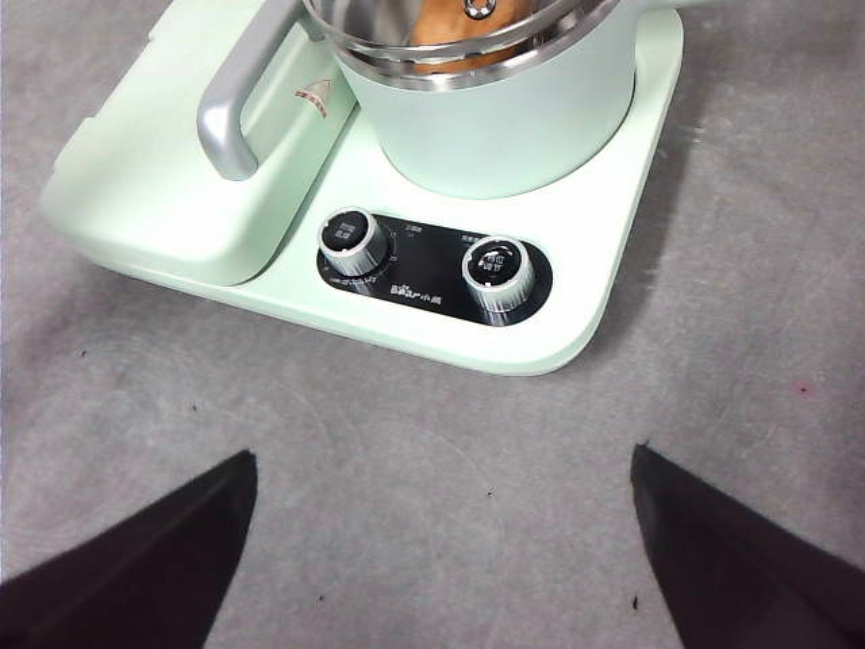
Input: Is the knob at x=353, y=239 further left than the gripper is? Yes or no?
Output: Yes
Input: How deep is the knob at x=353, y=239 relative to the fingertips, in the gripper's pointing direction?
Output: 21.5 cm
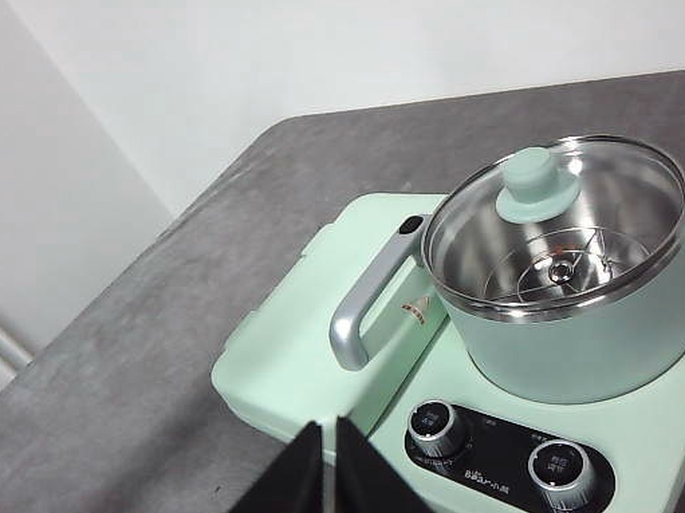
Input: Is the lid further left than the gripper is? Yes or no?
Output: No
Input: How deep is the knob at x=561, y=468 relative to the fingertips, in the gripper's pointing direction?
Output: 17.6 cm
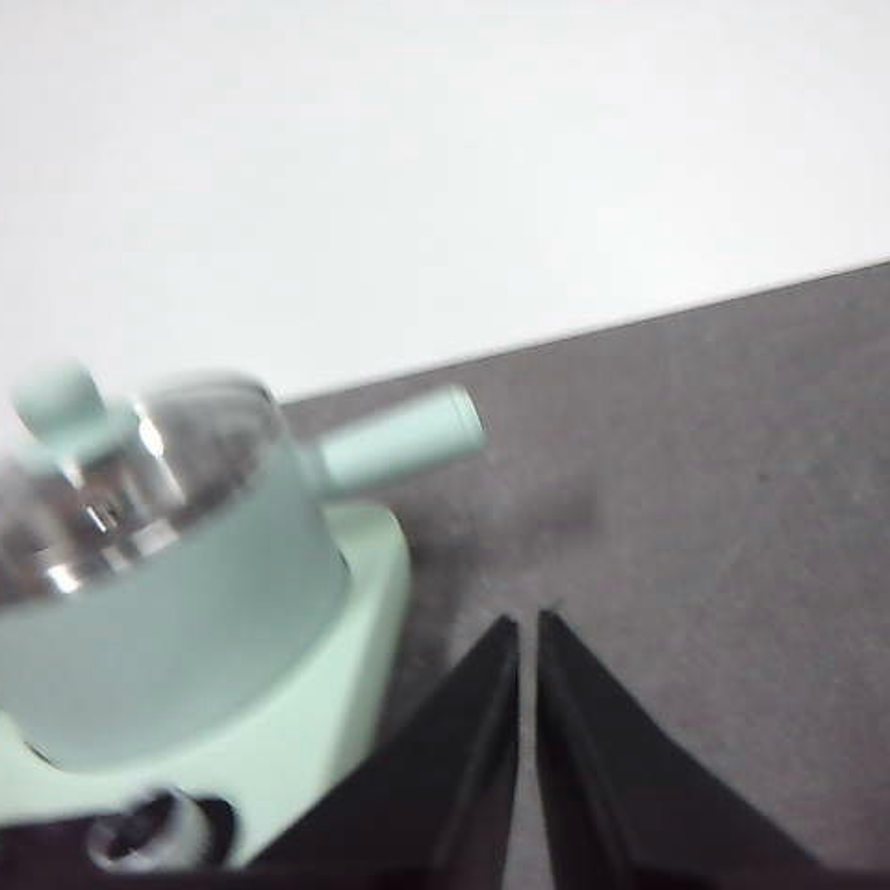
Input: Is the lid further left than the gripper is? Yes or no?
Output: Yes
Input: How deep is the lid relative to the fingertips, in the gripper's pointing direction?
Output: 20.0 cm
